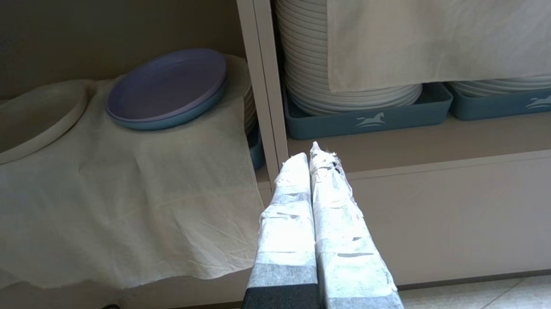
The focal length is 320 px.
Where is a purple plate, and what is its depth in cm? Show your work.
Location: (177, 80)
Edges: (108, 111), (225, 61)
Size in pixels = √((225 − 108)² + (111 − 61)²) = 127 px
Physical size ≈ 19.0 cm
Depth = focal length × physical size ÷ size in pixels = 320 × 19.0 ÷ 127 = 47.9 cm
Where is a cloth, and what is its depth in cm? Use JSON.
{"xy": [125, 209], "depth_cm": 45.6}
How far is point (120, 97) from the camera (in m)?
0.497
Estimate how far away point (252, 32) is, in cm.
30.9
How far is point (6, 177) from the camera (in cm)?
44.0
